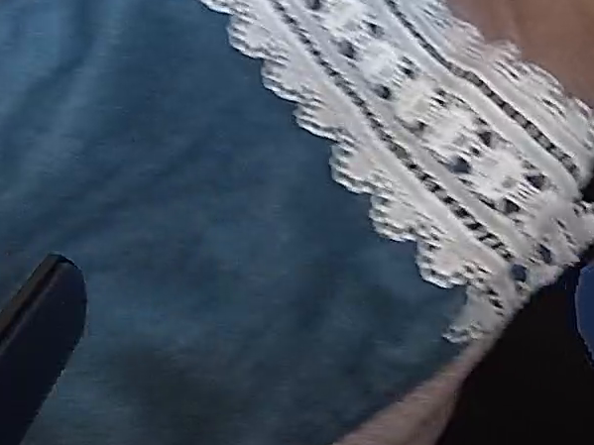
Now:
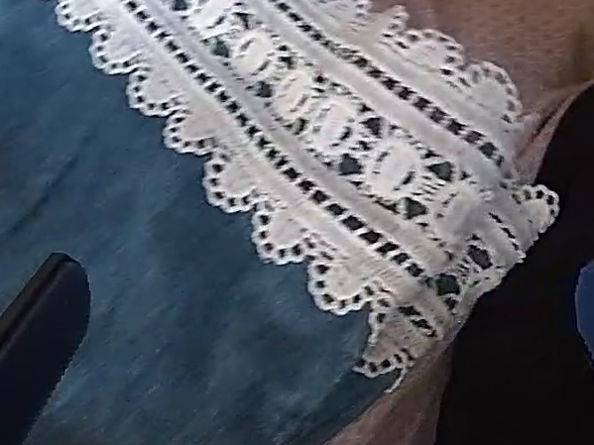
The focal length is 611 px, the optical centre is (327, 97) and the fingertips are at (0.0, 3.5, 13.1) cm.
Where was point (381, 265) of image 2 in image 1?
[480, 250]
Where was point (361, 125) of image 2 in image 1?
[474, 134]
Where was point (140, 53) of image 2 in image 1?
[277, 42]
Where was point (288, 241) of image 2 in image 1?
[403, 221]
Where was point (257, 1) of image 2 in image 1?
[385, 15]
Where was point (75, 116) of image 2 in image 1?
[213, 89]
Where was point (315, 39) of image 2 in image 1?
[434, 57]
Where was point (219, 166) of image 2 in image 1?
[347, 152]
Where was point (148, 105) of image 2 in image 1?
[281, 89]
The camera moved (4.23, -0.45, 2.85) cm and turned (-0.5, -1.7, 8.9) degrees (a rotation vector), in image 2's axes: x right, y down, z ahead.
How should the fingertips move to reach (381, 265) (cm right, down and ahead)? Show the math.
Same point in image 1: (480, 250)
Lens distortion: small
Without the rotation = (480, 250) rotated by (0.5, 1.7, -8.9) degrees = (521, 219)
Shift in x = 521 - 381 = 140 px
Pixels from centre = 521 - 327 = 194 px
Depth = (focal length * move right - pixels from centre * move ahead) / shift = (611 * 4.23 - 194 * 2.85) / 140 = (2584.53 - 552.9) / 140 = 2031.63 / 140 = 14.5 cm
Right of the camera = (x - centre x) * depth / focal length = (381 - 327) * 14.5 / 611 = 1.3 cm
Down from the camera = (y - centre y) * depth / focal length = (265 - 97) * 14.5 / 611 = 4.0 cm
Offset = (right, down, depth) - fingertips = (1.3, 4.0, 14.5) - (0.0, 3.5, 13.1) = (1.3, 0.5, 1.4) cm
Is that point where the fingertips would close? maybe
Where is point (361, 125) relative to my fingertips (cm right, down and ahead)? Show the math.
Same point in image 1: (474, 134)
Lens distortion: small
Without the rotation = (474, 134) rotated by (0.5, 1.7, -8.9) degrees = (497, 104)
Shift in x = 497 - 361 = 136 px
Pixels from centre = 497 - 327 = 170 px
Depth = (focal length * move right - pixels from centre * move ahead) / shift = (611 * 4.23 - 170 * 2.85) / 136 = (2584.53 - 484.5) / 136 = 2100.03 / 136 = 15.4 cm
Right of the camera = (x - centre x) * depth / focal length = (361 - 327) * 15.4 / 611 = 0.9 cm
Down from the camera = (y - centre y) * depth / focal length = (125 - 97) * 15.4 / 611 = 0.7 cm
Offset = (right, down, depth) - fingertips = (0.9, 0.7, 15.4) - (0.0, 3.5, 13.1) = (0.9, -2.8, 2.3) cm
Is that point where the fingertips would close? no
